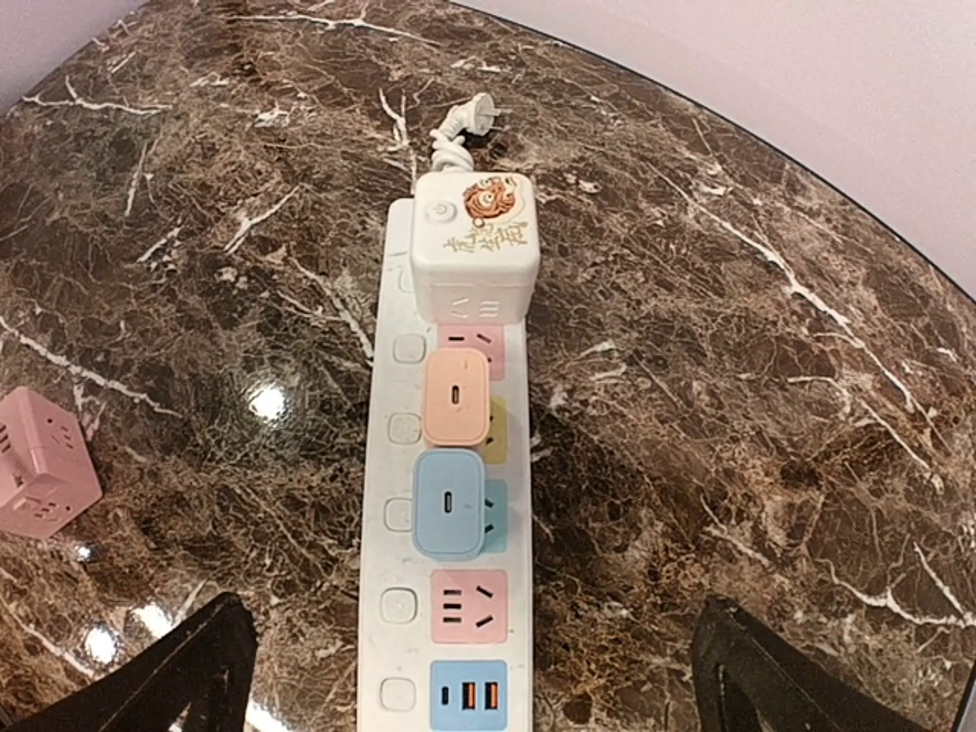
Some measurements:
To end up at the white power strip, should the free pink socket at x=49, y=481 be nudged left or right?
Right

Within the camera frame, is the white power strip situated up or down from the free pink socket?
Down

